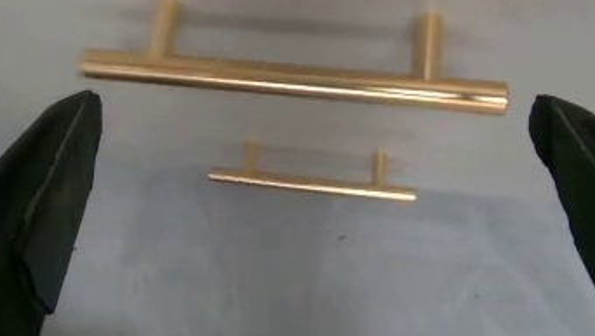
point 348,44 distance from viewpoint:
239 millimetres.
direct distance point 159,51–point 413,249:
447 millimetres.
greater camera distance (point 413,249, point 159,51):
Point 413,249.
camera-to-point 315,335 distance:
628 millimetres.
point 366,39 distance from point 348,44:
8 millimetres.
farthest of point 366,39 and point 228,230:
Point 228,230.
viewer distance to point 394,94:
232 millimetres.
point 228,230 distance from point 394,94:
434 millimetres.
